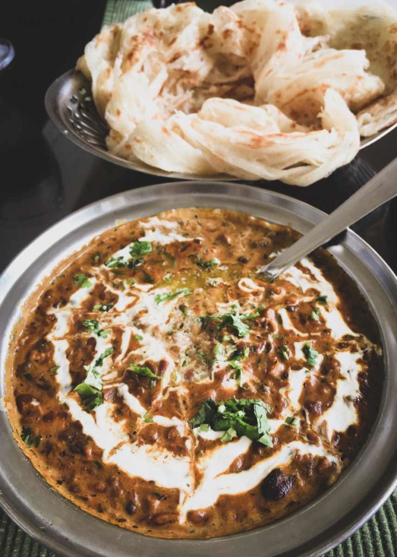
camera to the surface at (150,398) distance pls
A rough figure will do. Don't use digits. Thirty-nine centimetres.
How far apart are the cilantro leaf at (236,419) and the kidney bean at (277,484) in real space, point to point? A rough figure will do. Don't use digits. Four centimetres.
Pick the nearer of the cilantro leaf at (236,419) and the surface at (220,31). The cilantro leaf at (236,419).
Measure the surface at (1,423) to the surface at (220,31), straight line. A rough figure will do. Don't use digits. Thirty-two centimetres.
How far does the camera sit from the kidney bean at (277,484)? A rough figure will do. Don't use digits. Thirty-six centimetres.
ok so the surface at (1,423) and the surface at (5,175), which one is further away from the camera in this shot The surface at (5,175).
